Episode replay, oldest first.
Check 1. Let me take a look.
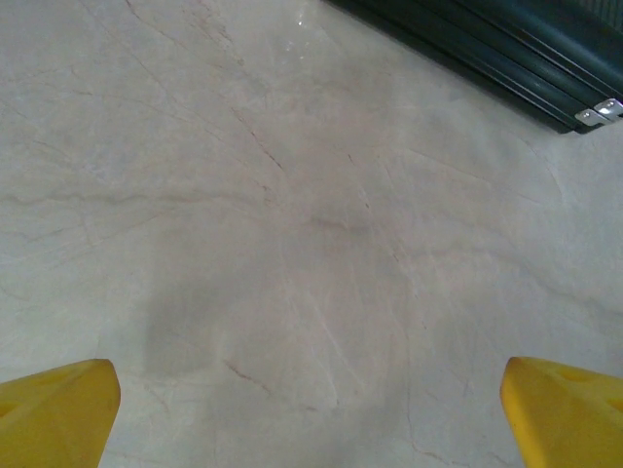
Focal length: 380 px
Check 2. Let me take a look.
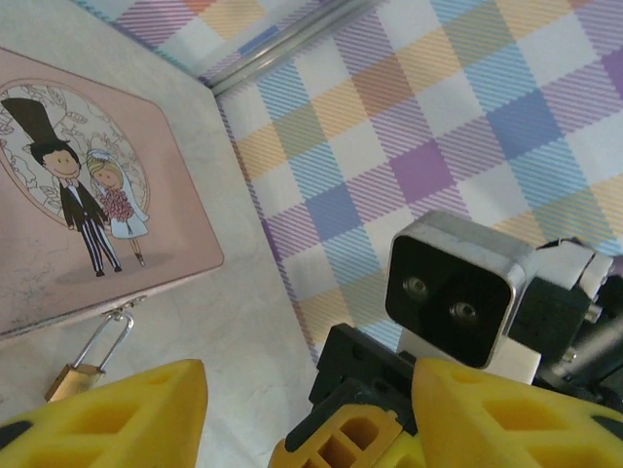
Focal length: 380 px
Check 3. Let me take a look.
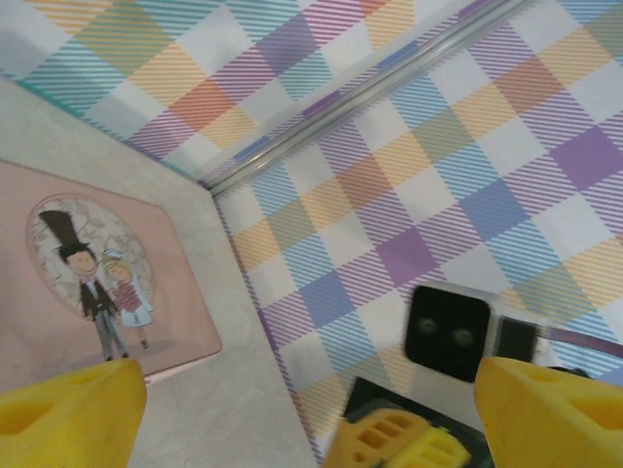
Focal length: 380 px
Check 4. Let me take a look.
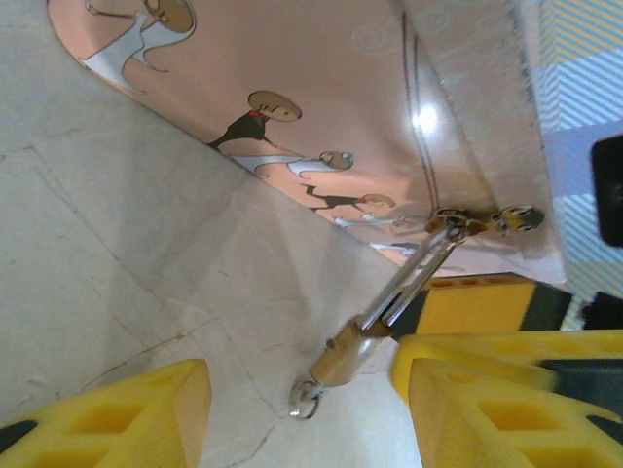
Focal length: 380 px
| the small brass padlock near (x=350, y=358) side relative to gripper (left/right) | right |
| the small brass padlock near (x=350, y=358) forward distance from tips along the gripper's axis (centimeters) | 3.5 |
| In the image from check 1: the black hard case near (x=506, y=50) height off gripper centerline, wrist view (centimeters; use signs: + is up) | 7.2 |
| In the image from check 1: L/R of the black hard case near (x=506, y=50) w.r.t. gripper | right |
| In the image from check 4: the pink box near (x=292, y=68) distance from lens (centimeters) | 7.5 |
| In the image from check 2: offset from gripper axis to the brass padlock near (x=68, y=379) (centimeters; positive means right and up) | -16.3, -13.0 |
